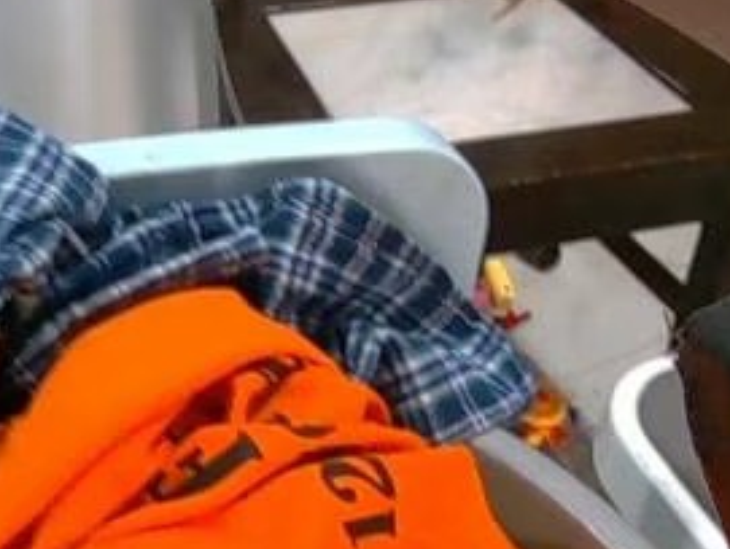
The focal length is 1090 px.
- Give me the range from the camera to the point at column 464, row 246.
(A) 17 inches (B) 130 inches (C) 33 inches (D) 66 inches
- A
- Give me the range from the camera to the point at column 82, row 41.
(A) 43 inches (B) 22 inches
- A
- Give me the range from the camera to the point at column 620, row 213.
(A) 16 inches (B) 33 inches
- B
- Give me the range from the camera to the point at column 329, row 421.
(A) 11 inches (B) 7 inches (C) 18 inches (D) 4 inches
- A
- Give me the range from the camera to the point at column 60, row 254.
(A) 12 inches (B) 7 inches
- A
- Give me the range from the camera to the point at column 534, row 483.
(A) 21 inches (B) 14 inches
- B
